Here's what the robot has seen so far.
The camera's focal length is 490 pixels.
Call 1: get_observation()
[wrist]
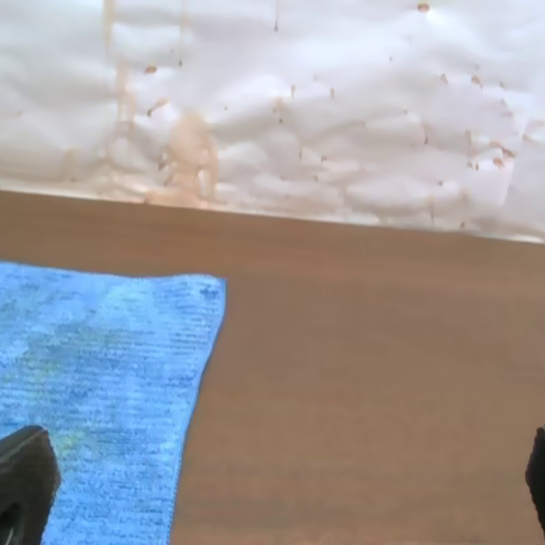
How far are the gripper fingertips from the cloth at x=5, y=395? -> 0.289 m.
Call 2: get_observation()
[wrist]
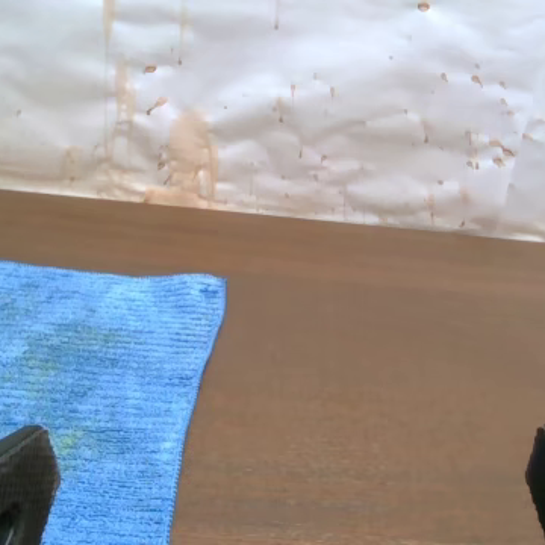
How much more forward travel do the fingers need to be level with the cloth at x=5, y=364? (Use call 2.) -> 0.195 m.
